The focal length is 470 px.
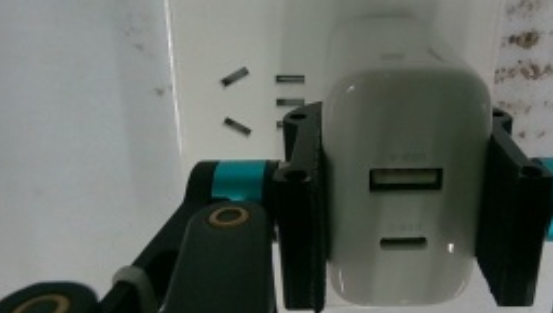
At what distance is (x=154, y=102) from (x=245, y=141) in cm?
4.2

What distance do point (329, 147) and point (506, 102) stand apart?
9.8 centimetres

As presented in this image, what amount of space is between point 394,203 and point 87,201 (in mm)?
122

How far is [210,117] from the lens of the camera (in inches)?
5.13

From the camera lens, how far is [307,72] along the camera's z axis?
0.124 metres

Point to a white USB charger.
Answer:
(407, 193)

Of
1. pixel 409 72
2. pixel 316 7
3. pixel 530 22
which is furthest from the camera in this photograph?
pixel 530 22

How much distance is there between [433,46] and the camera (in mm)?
88

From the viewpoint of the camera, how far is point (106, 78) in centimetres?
15.6

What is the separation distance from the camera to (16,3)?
0.482ft

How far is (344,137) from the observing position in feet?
0.282

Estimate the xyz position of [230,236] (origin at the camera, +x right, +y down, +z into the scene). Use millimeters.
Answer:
(-7, 12, 72)

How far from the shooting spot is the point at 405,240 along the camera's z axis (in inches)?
3.65

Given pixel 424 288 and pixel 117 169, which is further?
pixel 117 169

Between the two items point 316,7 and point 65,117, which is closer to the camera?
point 316,7

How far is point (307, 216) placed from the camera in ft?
0.271

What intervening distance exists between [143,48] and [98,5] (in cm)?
1.7

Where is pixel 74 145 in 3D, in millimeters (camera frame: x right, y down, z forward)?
(-65, -4, 165)
